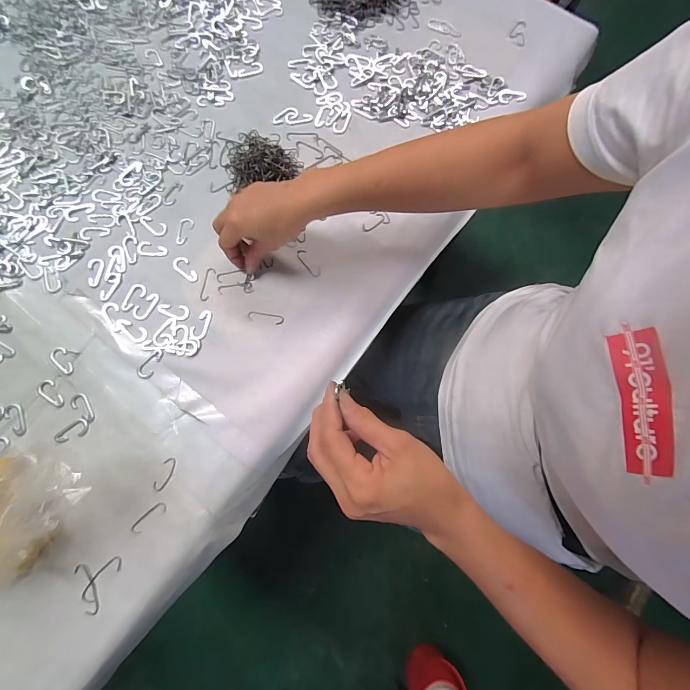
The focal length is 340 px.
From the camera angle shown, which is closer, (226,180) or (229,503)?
(229,503)

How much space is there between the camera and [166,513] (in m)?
0.36

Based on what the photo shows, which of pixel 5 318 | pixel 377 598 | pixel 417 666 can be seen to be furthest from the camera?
pixel 377 598

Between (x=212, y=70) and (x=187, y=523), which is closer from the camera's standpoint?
(x=187, y=523)

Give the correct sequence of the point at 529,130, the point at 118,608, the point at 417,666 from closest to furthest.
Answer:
the point at 529,130 → the point at 118,608 → the point at 417,666

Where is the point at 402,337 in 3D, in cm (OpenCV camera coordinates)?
(8.5, -1.2, 50.1)

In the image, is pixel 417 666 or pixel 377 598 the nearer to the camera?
pixel 417 666

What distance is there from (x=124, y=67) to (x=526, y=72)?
0.57 metres

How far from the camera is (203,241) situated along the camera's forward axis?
42.9 centimetres

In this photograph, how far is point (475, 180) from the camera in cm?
31.6

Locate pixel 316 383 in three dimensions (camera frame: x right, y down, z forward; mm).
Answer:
(-33, 45, 393)

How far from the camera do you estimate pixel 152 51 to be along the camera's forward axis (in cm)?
48.7

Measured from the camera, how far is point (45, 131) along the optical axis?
0.46m

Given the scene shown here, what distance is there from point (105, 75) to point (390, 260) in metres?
0.48

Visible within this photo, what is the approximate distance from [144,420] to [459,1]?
727 mm

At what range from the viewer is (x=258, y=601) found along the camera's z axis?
1055 millimetres

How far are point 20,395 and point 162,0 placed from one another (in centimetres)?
58.4

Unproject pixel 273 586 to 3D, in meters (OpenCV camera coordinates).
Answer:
(-0.225, 0.764, 1.076)

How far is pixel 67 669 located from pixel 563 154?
646mm

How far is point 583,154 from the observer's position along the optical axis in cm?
24.7

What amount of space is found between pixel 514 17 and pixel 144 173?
575 mm

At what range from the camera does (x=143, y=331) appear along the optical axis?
1.325ft

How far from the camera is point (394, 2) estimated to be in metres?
0.50
